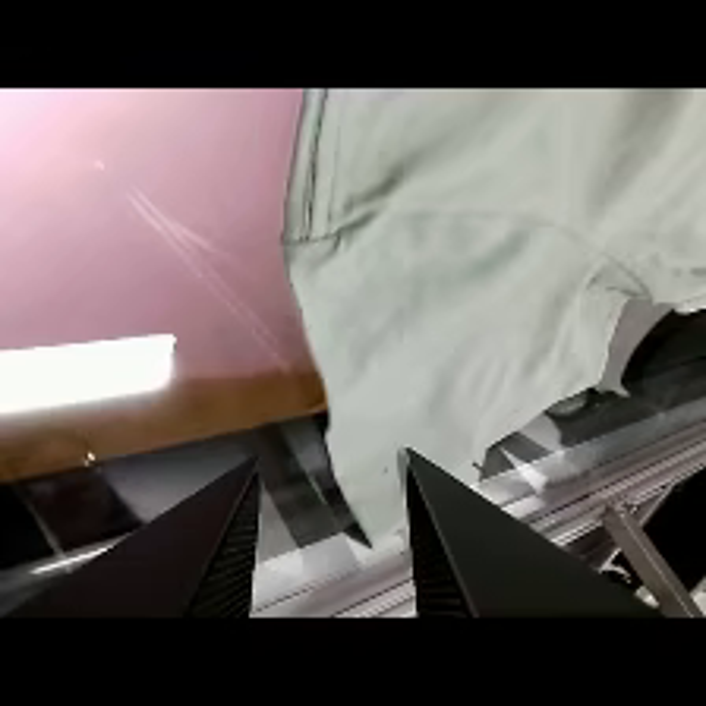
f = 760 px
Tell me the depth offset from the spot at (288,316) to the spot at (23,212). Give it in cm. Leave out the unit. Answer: -8.7
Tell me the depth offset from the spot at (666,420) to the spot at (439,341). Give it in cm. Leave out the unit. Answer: -28.3
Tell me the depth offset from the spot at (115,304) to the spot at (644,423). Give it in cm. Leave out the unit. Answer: 35.9
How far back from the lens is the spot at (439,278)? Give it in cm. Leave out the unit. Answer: 31.9
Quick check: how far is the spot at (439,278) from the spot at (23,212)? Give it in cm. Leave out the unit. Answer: 17.7
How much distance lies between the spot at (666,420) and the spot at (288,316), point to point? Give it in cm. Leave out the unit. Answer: 45.8
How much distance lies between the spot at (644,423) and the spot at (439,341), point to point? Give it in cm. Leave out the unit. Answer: 31.8
